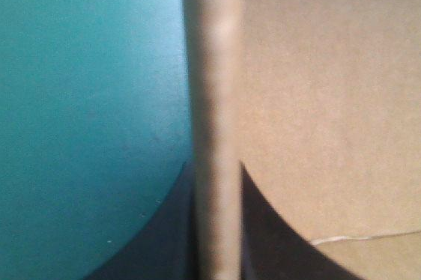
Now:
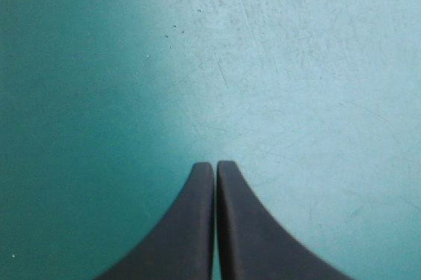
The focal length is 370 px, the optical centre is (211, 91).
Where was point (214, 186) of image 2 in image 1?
on the gripper
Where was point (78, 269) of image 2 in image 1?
out of view
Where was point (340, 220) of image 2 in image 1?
out of view
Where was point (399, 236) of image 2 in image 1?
out of view
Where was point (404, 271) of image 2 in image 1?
out of view
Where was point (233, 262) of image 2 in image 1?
on the gripper
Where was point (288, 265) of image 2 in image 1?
on the gripper
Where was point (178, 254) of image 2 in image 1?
on the gripper
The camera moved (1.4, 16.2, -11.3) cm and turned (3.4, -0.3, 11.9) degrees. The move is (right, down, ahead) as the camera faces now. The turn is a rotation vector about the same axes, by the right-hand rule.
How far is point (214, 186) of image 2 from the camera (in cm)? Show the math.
Same point in image 1: it moves with the camera, so can't triangulate
Depth ≈ 10.1 cm
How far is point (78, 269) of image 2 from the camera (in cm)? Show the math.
Same point in image 1: out of view, so can't triangulate
Depth ≈ 31.5 cm
